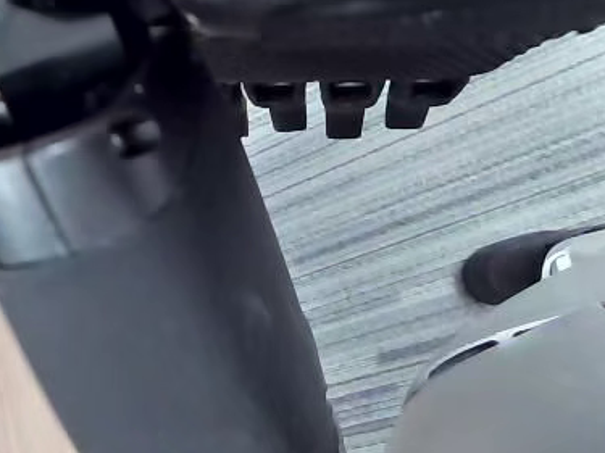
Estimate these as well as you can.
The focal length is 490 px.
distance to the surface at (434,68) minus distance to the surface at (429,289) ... -52 cm.
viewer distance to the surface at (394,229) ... 61 cm.
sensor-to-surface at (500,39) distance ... 6 cm.
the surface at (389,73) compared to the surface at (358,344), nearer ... The surface at (389,73).
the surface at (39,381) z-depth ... 6 cm.
